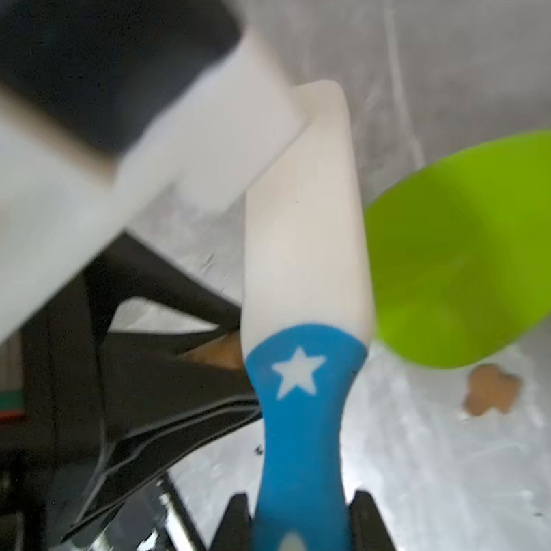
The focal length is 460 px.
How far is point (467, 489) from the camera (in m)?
0.227
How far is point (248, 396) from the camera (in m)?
0.140
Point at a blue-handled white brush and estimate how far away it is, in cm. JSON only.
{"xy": [307, 303], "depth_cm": 11.3}
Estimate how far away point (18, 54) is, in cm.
5.6
